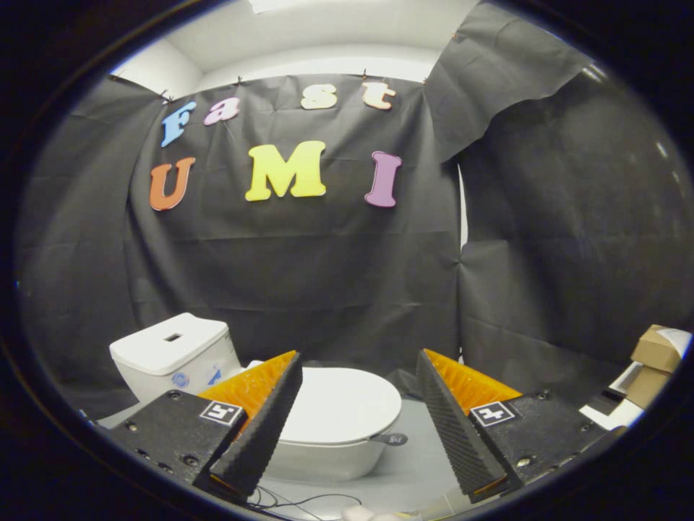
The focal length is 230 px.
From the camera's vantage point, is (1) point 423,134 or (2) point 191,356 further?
(1) point 423,134

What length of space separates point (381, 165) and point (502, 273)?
0.765 m

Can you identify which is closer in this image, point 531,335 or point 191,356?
point 191,356

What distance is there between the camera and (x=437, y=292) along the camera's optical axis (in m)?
1.025

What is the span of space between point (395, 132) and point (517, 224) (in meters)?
0.800

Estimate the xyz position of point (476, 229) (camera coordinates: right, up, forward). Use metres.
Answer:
(0.528, 0.152, 0.847)

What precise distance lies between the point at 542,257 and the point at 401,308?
0.730 meters

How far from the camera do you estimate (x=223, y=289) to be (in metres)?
1.072

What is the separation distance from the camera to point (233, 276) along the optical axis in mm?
1066

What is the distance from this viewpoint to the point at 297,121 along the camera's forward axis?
0.983m

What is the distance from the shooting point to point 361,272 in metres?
1.089

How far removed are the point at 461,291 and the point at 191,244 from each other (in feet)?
4.535

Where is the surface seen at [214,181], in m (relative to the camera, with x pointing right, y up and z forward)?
(-0.699, 0.471, 1.002)

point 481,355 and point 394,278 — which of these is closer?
point 481,355

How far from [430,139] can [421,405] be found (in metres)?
1.474

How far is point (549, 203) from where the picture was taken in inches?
17.31

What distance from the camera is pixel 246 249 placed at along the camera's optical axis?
1054 mm

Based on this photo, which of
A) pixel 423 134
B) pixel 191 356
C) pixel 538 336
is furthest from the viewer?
pixel 423 134

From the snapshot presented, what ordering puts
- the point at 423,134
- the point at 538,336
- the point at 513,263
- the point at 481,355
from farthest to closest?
1. the point at 423,134
2. the point at 481,355
3. the point at 513,263
4. the point at 538,336

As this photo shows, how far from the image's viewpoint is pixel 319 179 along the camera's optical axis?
1.027m

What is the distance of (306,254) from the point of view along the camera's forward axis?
42.01 inches

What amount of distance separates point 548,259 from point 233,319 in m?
1.373

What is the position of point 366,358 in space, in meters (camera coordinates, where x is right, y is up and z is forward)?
(0.097, -0.594, 1.130)
